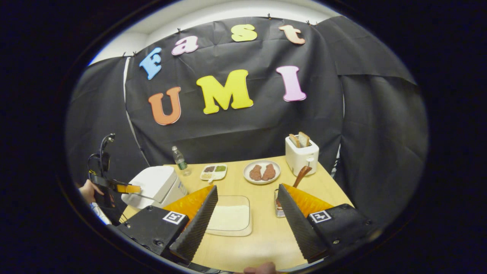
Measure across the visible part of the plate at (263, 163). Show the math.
Actual span ~ 20.0 cm
Opposite edges: (243, 172), (280, 172)
Span in the image = 280 - 243 = 37 px
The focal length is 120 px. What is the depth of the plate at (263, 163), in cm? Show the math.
Distance from the camera = focal length * actual span / span in the image = 120 * 20.0 / 37 = 64.9 cm
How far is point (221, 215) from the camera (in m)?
0.375
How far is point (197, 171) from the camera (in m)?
0.743
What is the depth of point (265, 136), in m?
0.869
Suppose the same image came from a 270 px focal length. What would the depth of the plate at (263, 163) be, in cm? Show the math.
Distance from the camera = focal length * actual span / span in the image = 270 * 20.0 / 37 = 145.9 cm
